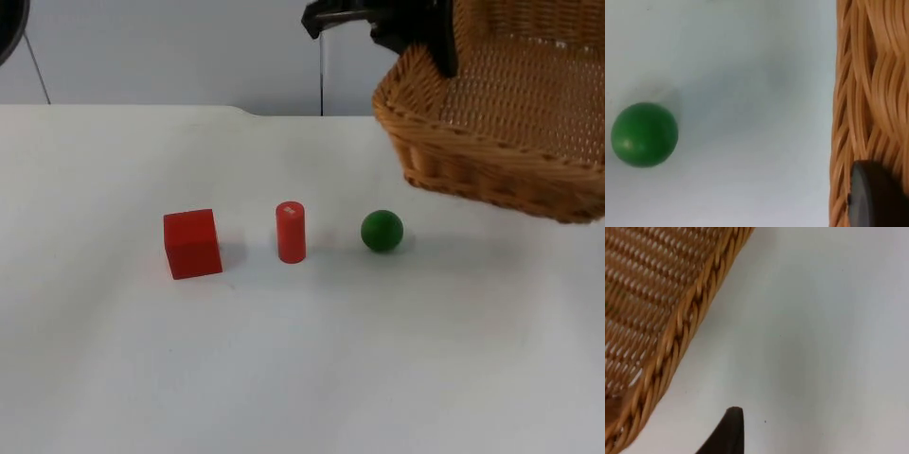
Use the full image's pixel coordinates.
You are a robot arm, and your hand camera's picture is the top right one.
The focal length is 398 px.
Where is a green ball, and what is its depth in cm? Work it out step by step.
Position in the image: (645, 134)
Edges: (611, 135), (678, 135)
Apparent size = 678 - 611 = 67 px
True size ≈ 4.4 cm
Depth = focal length × true size / apparent size = 398 × 4.4 / 67 = 26.1 cm
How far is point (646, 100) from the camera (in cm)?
29.2
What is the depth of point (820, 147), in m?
0.35
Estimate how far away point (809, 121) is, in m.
0.35
